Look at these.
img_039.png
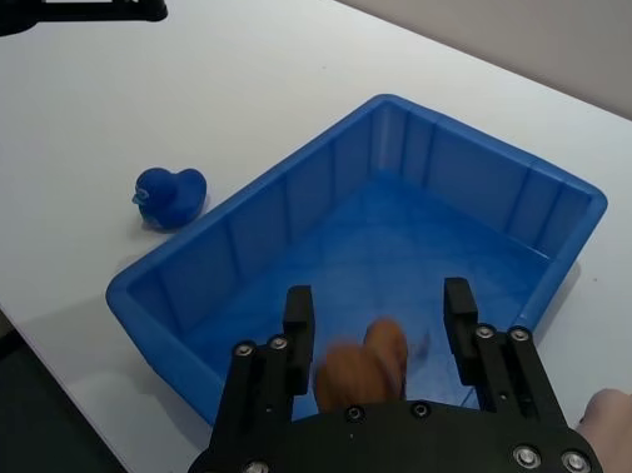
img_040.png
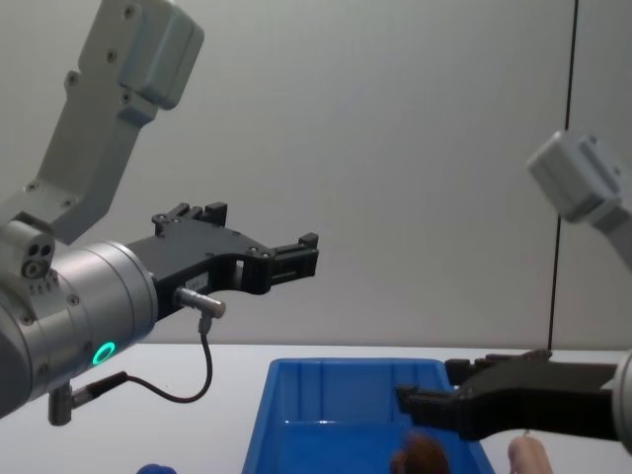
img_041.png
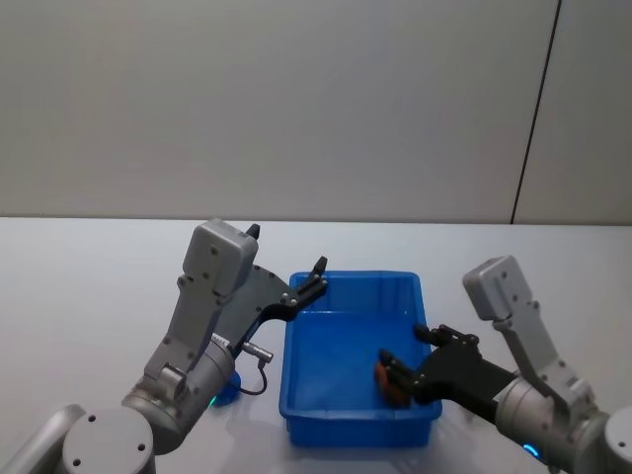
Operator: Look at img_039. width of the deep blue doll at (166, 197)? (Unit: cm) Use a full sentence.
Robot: The true width of the deep blue doll at (166, 197) is 4.9 cm.
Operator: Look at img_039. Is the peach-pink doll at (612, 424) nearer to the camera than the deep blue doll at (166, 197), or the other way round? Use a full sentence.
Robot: Of the deep blue doll at (166, 197) and the peach-pink doll at (612, 424), the lower depth value goes to the peach-pink doll.
